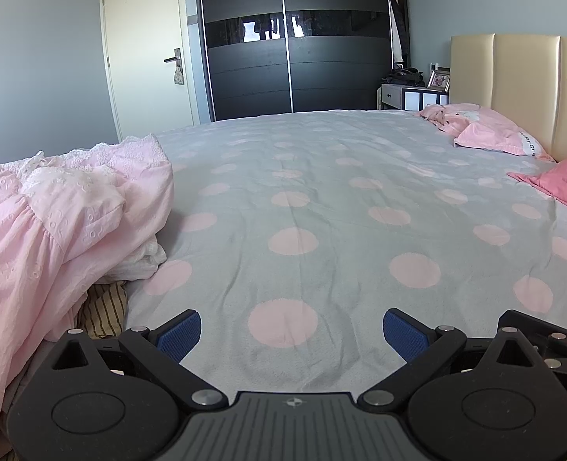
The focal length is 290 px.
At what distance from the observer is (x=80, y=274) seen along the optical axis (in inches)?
10.60

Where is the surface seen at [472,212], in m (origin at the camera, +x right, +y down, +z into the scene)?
(0.351, -0.037, 0.465)

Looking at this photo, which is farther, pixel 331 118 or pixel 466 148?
pixel 331 118

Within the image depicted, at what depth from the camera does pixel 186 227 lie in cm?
49.2

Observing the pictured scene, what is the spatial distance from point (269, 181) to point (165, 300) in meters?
0.39

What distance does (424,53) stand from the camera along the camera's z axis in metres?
1.87

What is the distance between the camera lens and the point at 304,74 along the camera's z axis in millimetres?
2245

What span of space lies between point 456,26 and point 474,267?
1921 millimetres

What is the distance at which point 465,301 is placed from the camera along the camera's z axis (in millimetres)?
289

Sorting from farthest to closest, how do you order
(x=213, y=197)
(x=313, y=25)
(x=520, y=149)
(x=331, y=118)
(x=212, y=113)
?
(x=212, y=113)
(x=313, y=25)
(x=331, y=118)
(x=520, y=149)
(x=213, y=197)

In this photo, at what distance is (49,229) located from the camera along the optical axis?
0.24 m

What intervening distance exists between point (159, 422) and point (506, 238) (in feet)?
1.72

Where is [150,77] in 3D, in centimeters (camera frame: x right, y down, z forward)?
(-119.2, -137.3, 216.8)

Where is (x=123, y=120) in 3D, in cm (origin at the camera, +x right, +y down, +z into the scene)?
(-153.1, -106.2, 235.5)

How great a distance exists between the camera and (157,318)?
1.016 ft

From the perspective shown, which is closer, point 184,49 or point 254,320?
point 254,320

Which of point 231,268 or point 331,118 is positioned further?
point 331,118

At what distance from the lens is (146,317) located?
12.25 inches

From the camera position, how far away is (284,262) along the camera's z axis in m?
0.39

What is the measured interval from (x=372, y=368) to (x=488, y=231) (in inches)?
13.47

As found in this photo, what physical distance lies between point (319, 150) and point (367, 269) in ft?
1.87

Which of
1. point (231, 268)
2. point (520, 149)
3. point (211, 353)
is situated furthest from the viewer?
point (520, 149)

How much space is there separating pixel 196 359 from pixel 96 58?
2839 mm
